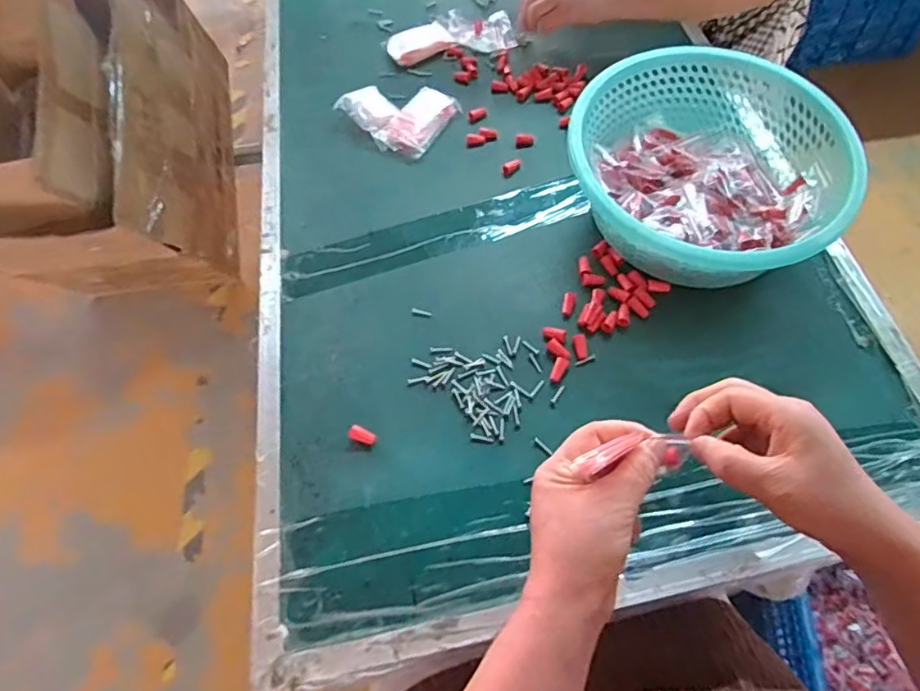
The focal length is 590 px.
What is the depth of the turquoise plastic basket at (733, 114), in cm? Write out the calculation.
Endpoints: (572, 167), (869, 167)
Physical size ≈ 30.4 cm
Apparent size = 869 − 572 = 297 px
Distance from the camera = focal length × physical size ÷ apparent size = 590 × 30.4 ÷ 297 = 60.4 cm
